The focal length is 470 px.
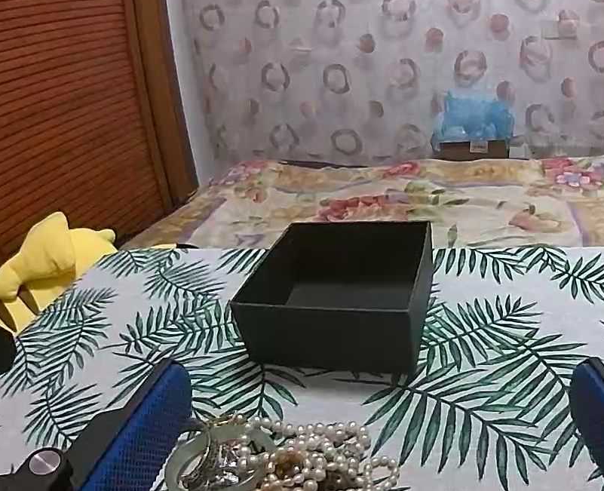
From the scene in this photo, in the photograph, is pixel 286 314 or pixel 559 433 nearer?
pixel 559 433

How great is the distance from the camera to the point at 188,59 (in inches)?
92.28

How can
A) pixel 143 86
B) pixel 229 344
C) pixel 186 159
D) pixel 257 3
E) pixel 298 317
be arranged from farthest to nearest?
pixel 186 159
pixel 257 3
pixel 143 86
pixel 229 344
pixel 298 317

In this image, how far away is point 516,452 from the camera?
0.746ft

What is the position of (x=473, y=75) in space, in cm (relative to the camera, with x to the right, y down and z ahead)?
(77.1, -78.7, 193.1)

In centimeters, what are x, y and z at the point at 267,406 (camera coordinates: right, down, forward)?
(-2.6, 11.1, 30.8)

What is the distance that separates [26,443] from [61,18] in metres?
1.153

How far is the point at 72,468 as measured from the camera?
2.86 inches

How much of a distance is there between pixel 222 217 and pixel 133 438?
1.274 metres

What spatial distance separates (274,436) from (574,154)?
6.919 feet

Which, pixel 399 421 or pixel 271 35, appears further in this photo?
pixel 271 35

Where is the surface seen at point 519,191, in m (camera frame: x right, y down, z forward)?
(0.619, -0.157, 1.223)

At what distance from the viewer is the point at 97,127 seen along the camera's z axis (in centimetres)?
123.7

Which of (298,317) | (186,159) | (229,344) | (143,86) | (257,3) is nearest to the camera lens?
(298,317)

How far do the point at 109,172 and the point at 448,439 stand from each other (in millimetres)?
1284

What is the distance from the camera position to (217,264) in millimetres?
509

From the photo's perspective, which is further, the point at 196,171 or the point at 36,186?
the point at 196,171

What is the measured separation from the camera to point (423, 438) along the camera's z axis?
10.07 inches

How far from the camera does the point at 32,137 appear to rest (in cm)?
101.3

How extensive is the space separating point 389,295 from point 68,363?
306 millimetres

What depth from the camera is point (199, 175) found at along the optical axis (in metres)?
2.667

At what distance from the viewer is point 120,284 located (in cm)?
50.8

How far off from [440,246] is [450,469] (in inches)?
33.46
